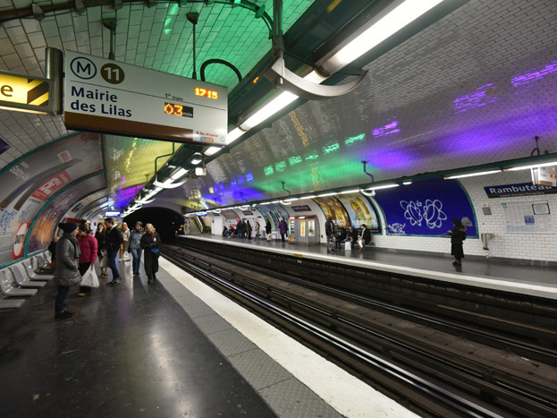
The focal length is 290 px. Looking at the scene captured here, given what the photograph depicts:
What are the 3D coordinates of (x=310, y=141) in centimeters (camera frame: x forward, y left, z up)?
(872, -99, 205)

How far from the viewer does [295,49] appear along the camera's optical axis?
2.59 metres

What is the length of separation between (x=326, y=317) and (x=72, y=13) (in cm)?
648

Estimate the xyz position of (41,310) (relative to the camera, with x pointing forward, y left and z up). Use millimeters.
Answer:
(5526, 4387, -1876)

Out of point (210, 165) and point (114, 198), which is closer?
point (210, 165)

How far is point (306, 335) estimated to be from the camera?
582 centimetres

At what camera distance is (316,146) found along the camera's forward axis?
8992 mm

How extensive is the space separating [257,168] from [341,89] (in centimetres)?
1043

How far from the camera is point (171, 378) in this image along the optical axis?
2995mm

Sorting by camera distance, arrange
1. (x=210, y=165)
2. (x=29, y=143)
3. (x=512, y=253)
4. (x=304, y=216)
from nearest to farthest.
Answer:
1. (x=29, y=143)
2. (x=512, y=253)
3. (x=210, y=165)
4. (x=304, y=216)

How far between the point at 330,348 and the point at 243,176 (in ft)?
33.8

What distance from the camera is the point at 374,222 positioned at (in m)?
13.8

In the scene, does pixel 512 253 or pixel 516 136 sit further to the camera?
pixel 512 253

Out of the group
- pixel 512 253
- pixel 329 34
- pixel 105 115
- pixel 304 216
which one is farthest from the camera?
pixel 304 216

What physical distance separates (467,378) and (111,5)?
20.8ft

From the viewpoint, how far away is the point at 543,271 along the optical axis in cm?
767

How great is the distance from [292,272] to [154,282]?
7047 millimetres

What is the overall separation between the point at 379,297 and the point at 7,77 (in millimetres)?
9481

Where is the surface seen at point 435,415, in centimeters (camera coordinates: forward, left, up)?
(333, -188, -246)

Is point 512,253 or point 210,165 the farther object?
point 210,165

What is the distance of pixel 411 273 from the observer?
8.03 metres

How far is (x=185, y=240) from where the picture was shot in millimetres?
34356

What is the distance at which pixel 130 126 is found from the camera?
303cm
